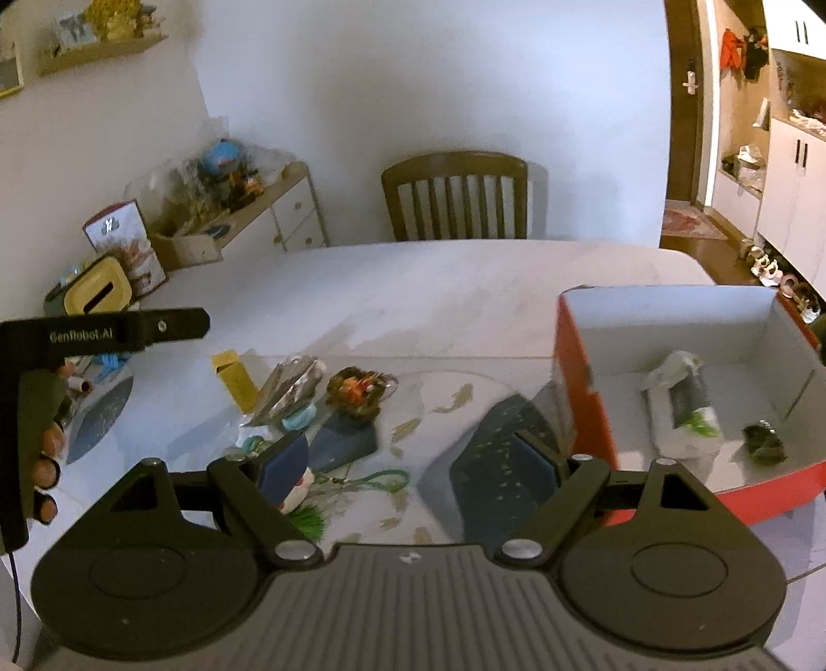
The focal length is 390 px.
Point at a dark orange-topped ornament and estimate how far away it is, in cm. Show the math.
Location: (356, 392)
Endpoints: (332, 377), (382, 402)
Span in pixels = sqrt((382 - 332)**2 + (402 - 377)**2) = 56 px
Physical span ~ 6.3 cm
Depth = focal length * physical span / span in pixels = 390 * 6.3 / 56 = 43.9 cm
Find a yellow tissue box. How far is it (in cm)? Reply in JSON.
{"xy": [98, 294], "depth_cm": 62.5}
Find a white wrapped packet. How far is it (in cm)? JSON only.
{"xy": [681, 407], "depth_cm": 29.0}
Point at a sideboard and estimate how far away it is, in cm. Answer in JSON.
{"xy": [248, 217], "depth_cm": 96.2}
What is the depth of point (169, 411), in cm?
44.8
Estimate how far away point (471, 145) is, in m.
1.135
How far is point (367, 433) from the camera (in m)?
0.379
